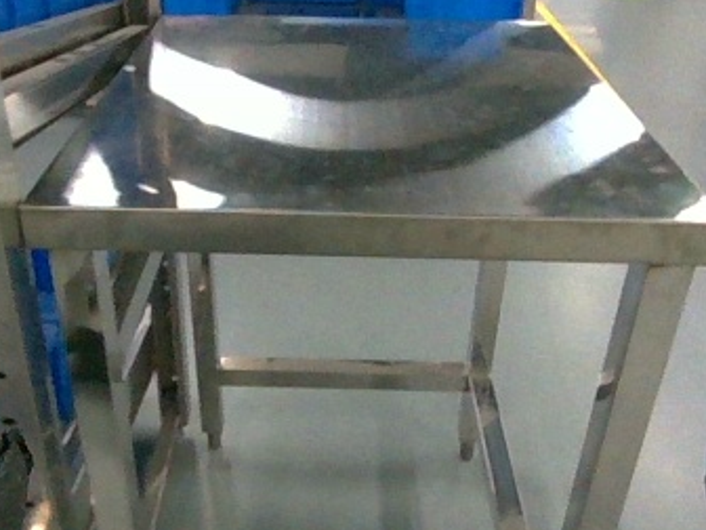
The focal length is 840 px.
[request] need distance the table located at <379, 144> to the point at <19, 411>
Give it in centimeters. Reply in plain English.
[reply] 39.0 cm
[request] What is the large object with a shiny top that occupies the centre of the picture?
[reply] It is a metal table.
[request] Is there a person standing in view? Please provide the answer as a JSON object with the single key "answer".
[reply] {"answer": "no"}
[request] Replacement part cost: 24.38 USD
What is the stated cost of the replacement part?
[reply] The stated cost of the replacement part is 24.38 USD.
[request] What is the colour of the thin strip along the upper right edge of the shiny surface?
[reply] The thin strip is yellow.
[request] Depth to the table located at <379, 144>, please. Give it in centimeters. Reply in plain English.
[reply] Its depth is about 77.6 cm.
